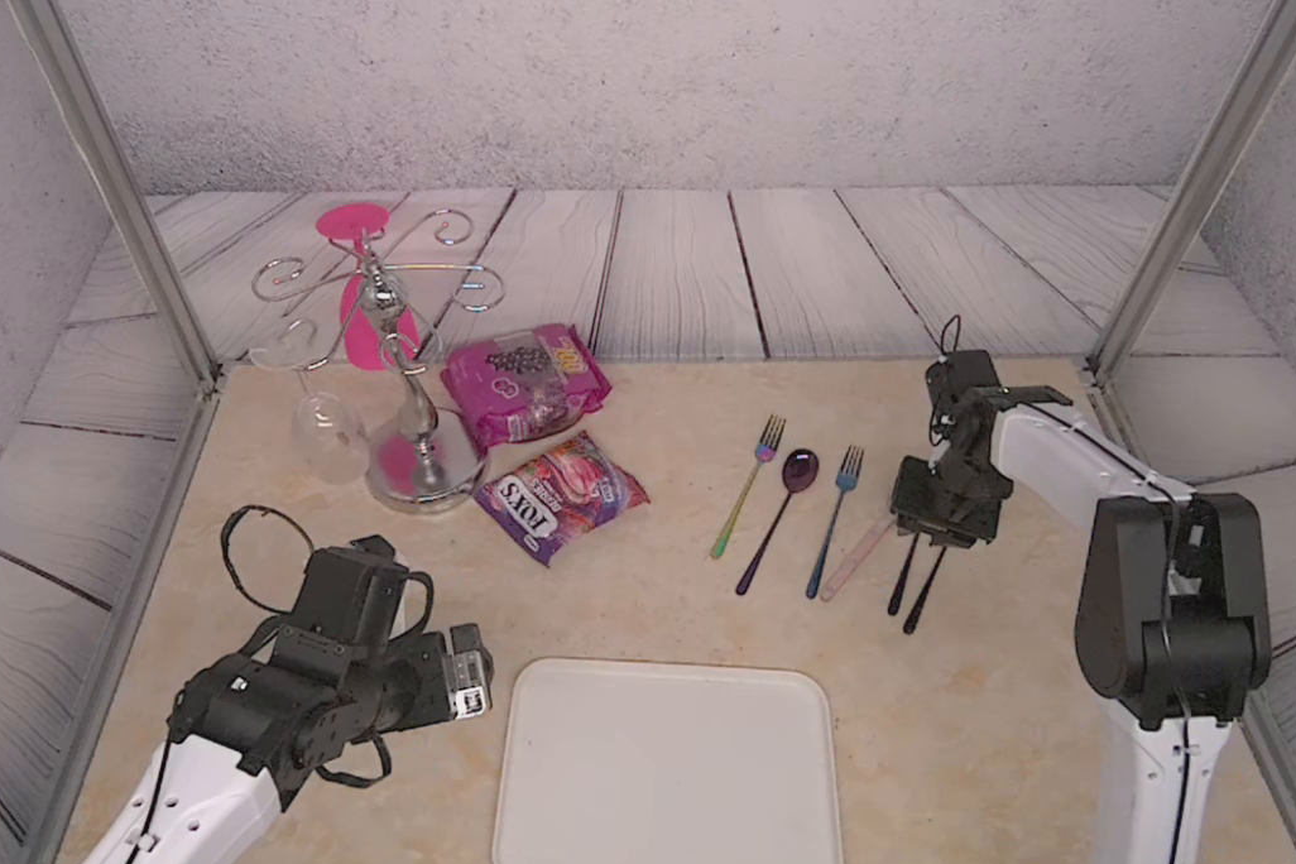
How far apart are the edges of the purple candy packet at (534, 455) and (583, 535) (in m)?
0.113
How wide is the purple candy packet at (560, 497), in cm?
14.3
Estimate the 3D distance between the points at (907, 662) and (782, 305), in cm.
46.6
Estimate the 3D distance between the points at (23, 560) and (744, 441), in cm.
76.4
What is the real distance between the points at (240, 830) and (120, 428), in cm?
70.3
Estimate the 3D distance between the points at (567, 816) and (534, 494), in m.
0.354
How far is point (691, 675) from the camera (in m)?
0.952
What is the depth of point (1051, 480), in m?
0.691
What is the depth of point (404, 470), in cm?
115.9
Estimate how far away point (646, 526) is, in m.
1.083
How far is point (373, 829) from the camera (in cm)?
86.3
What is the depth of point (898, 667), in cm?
95.6
